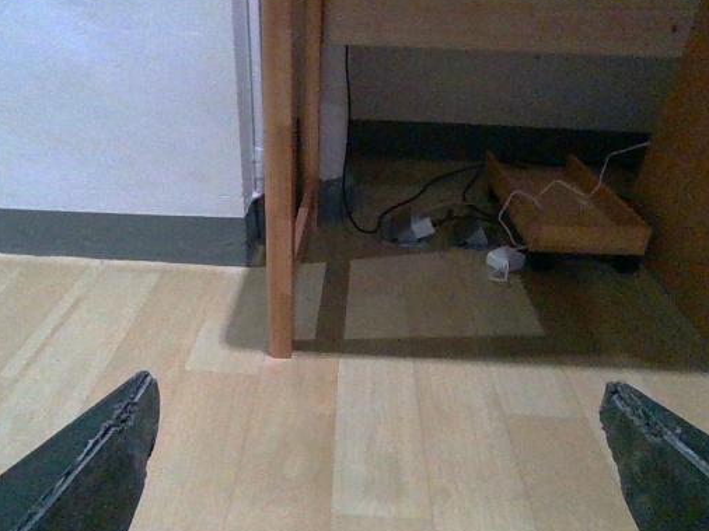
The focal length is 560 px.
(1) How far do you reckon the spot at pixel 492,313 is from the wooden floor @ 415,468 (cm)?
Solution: 41 centimetres
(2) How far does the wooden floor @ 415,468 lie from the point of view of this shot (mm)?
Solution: 715 millimetres
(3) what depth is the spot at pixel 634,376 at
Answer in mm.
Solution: 911 millimetres
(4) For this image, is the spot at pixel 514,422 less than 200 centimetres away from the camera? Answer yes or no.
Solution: Yes
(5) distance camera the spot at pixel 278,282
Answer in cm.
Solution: 84 centimetres
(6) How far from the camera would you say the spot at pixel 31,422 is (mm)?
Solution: 746 millimetres
